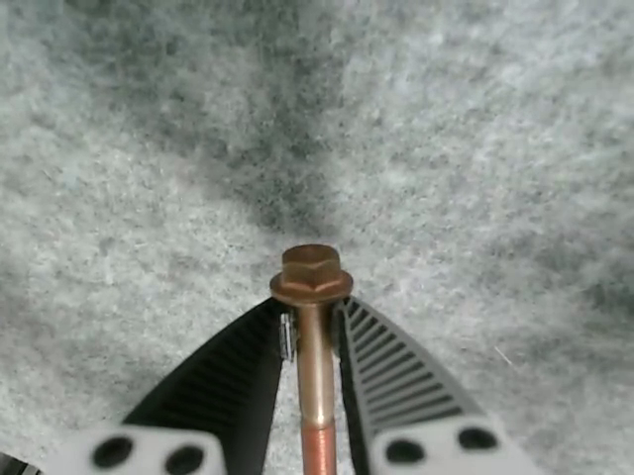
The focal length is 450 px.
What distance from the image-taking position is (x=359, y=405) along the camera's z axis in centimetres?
8.5

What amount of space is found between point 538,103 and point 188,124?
0.089 meters

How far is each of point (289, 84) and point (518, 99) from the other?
56mm

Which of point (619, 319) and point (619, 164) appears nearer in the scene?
point (619, 164)

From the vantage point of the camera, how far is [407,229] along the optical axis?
0.439 feet

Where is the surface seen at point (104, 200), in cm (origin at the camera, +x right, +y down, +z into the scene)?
(-6.6, -1.2, 13.9)

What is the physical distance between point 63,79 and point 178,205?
0.044 metres

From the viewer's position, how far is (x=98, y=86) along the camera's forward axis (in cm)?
11.7

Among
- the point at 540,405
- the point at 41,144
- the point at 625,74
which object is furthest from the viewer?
the point at 540,405

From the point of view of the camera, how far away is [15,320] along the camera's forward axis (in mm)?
180

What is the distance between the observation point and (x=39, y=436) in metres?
0.229

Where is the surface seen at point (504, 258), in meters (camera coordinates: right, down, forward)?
(0.057, 0.006, 0.136)

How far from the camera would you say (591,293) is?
14.1 cm

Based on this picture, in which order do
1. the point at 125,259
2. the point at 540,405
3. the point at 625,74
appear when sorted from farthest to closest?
the point at 540,405, the point at 125,259, the point at 625,74

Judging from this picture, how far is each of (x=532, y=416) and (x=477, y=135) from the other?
12.4 centimetres

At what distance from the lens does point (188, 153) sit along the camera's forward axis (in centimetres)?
12.6

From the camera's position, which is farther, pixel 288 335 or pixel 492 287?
pixel 492 287

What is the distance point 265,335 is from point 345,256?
42mm

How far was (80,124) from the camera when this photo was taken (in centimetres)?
12.4

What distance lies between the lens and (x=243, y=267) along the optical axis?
0.149 metres

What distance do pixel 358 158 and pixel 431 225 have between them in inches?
1.20

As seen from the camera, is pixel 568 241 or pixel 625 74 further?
pixel 568 241

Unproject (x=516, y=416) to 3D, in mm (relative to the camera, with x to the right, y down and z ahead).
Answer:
(80, 71, 179)
